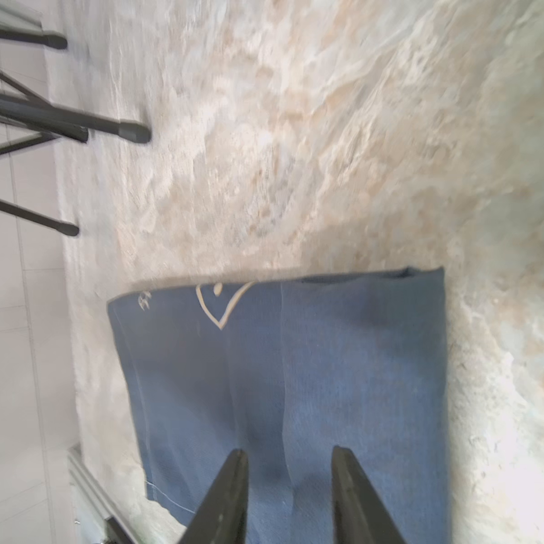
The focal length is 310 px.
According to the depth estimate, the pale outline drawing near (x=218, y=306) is 254 mm from the camera.
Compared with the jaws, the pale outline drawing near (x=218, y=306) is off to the left.
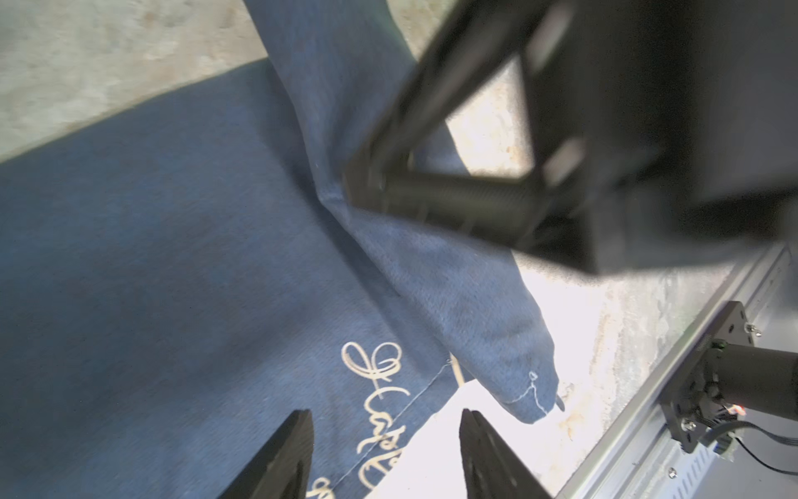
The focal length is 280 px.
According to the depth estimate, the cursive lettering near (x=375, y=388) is 174 mm from the camera.
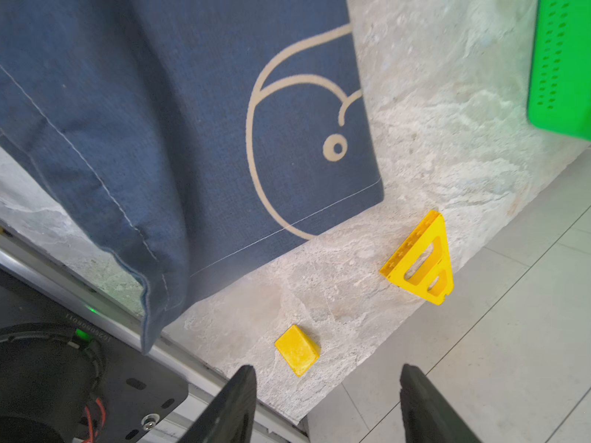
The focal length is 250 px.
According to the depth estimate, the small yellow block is 264 mm from the camera.
